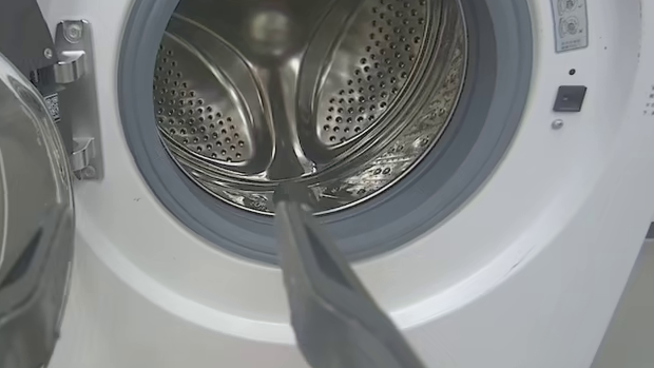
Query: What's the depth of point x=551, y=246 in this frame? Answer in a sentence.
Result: Point x=551, y=246 lies at roughly 53.6 centimeters from the camera.
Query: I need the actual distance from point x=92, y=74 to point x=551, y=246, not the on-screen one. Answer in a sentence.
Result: The distance separating point x=92, y=74 and point x=551, y=246 is roughly 44.1 centimeters.
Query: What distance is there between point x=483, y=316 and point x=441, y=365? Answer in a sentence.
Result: From point x=483, y=316 to point x=441, y=365 it is 6.9 centimeters.
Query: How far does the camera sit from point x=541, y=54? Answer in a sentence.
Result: In camera coordinates, point x=541, y=54 has a depth of 47.6 centimeters.
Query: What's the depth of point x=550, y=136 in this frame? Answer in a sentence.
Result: Looking through the camera, point x=550, y=136 is about 50.9 centimeters away.
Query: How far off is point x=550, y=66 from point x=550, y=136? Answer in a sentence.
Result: In the real scene, point x=550, y=136 and point x=550, y=66 are separated by 6.2 centimeters, point to point.
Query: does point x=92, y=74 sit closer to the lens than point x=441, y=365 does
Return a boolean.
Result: true
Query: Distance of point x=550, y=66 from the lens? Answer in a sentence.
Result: The estimated depth of point x=550, y=66 from the camera is 48.1 centimeters.
